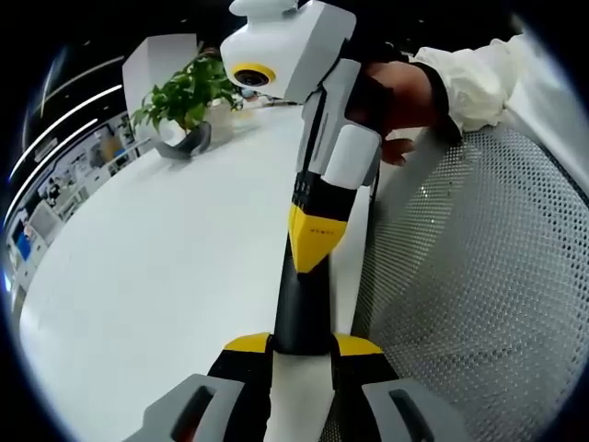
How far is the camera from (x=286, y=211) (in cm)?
22.9

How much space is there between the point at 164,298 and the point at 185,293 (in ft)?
0.086

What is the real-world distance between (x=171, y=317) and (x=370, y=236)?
0.216 m

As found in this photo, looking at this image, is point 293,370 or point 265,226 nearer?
point 293,370

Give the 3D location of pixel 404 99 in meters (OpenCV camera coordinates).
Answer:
(0.064, -0.089, 0.090)

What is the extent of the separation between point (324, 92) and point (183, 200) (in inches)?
10.92

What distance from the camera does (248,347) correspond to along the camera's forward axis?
0.084 m

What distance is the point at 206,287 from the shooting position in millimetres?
156

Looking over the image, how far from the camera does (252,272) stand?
168 mm

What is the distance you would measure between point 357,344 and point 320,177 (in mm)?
87

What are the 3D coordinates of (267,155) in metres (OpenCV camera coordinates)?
(-0.079, -0.172, 0.379)

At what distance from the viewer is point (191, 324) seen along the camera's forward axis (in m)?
0.129

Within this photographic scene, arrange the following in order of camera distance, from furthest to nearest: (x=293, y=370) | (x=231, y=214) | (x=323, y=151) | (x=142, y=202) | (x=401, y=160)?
(x=142, y=202)
(x=231, y=214)
(x=401, y=160)
(x=293, y=370)
(x=323, y=151)

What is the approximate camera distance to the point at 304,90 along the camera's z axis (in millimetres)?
103

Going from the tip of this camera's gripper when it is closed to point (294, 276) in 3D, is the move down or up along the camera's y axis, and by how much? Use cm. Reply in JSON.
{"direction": "up", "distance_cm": 2.3}

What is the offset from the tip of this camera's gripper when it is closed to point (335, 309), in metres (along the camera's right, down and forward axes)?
(0.026, 0.004, 0.015)

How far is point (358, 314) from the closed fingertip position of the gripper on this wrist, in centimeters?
5.0

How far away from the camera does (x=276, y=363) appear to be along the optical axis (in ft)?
0.363

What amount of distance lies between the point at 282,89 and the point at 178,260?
0.630 ft

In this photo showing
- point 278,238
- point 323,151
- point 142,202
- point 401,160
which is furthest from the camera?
point 142,202

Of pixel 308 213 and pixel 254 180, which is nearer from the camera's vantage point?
pixel 308 213

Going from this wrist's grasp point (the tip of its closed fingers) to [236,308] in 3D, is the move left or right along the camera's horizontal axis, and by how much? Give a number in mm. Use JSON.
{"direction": "left", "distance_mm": 53}

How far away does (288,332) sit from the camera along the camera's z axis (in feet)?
0.370

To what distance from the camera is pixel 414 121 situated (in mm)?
104

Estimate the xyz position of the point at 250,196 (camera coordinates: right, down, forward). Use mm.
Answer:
(-75, -56, 259)

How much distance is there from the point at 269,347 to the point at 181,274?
5.22 inches

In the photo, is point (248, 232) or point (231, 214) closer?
point (248, 232)
